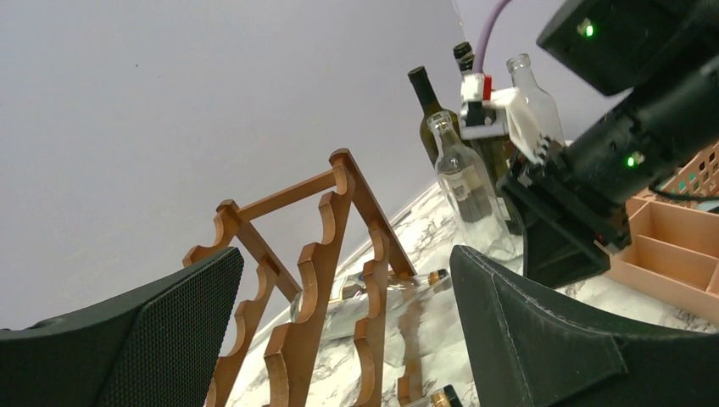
remaining TCP advance to the scalloped rail located at (x=292, y=345) (inches)?
Answer: 0.4 inches
If the gripper were to line up with the scalloped rail located at (x=292, y=345), would it shift left or right?
Answer: left
